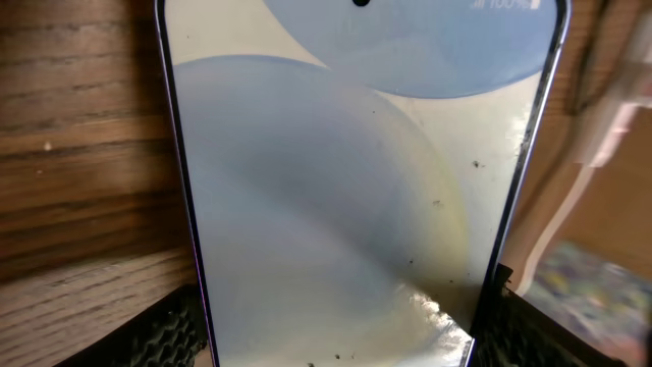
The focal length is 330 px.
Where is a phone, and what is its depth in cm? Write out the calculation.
Pixel: (357, 105)
Edges: (183, 183), (520, 183)
Span in the image = 520 - 183 = 337 px
Physical span ≈ 7.5 cm
Distance = focal length × physical span / span in the image = 330 × 7.5 / 337 = 7.3 cm
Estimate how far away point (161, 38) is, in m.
0.062
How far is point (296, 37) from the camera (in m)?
0.062
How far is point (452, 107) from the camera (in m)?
0.067
